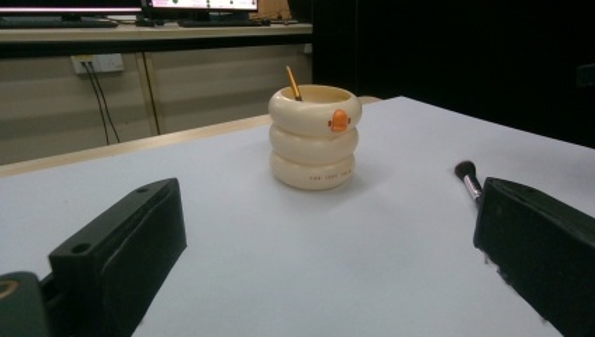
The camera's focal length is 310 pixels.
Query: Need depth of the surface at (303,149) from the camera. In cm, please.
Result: 31.3 cm.
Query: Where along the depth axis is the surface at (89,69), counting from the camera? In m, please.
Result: 1.212 m.
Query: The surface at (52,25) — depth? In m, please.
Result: 1.248 m.
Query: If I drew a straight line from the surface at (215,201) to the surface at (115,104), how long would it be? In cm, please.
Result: 128.7 cm.
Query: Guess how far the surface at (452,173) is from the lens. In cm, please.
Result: 38.7 cm.
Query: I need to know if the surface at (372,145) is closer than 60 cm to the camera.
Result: Yep.
